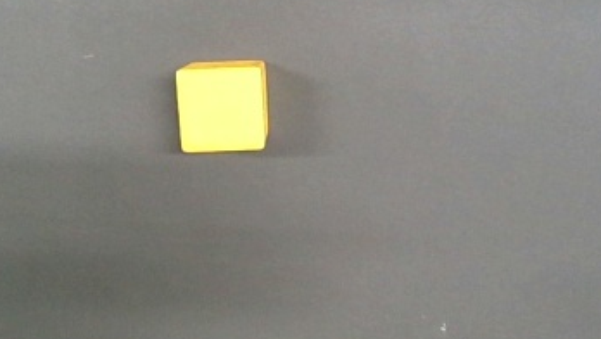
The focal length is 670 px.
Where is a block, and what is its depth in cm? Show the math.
Pixel: (221, 95)
Opposite edges: (220, 61), (225, 151)
Span in the image = √((225 − 220)² + (151 − 61)²) = 90 px
True span ≈ 5.3 cm
Depth = focal length × true span ÷ span in the image = 670 × 5.3 ÷ 90 = 39.5 cm
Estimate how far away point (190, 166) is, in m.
0.46
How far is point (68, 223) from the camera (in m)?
0.46
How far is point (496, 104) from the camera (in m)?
0.45
